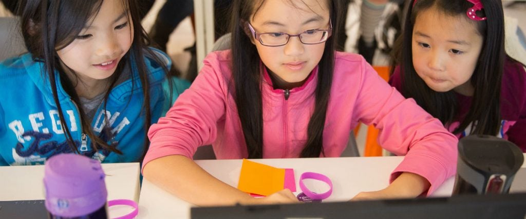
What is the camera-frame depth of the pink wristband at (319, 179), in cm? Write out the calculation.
Edges: (299, 185), (332, 185)
True size across the line of sight ≈ 6.5 cm
Size in pixels = 332 - 299 = 33 px
Focal length ≈ 480 px
Distance from the camera = focal length × true size / size in pixels = 480 × 6.5 / 33 = 94.5 cm
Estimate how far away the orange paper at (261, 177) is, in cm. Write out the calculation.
Edges: (239, 176), (284, 187)
True size across the line of sight ≈ 9.1 cm
Size in pixels = √((284 - 239)² + (187 - 176)²) = 46 px
Distance from the camera = focal length × true size / size in pixels = 480 × 9.1 / 46 = 95.0 cm
